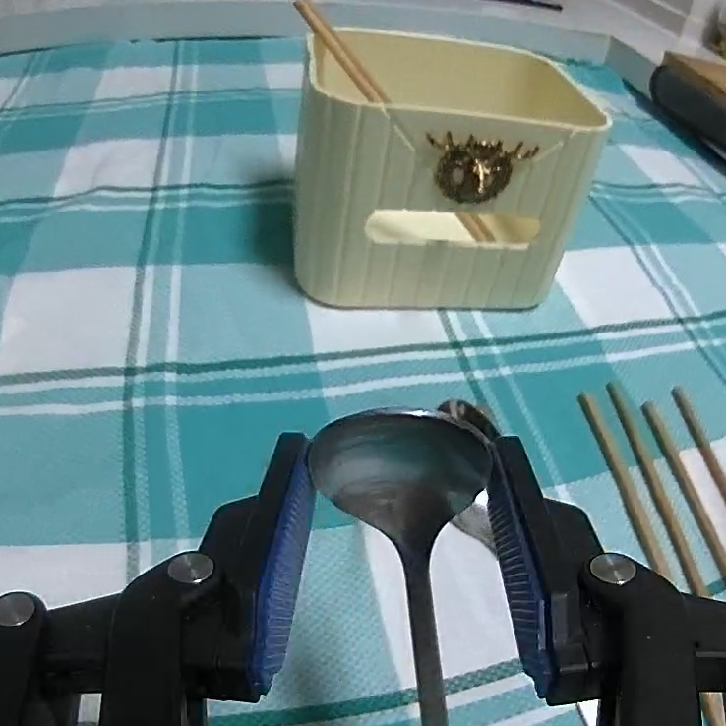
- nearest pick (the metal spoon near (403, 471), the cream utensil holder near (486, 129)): the metal spoon
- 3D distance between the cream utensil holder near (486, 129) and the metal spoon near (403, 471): 200 millimeters
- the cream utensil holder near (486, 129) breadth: 154 millimeters
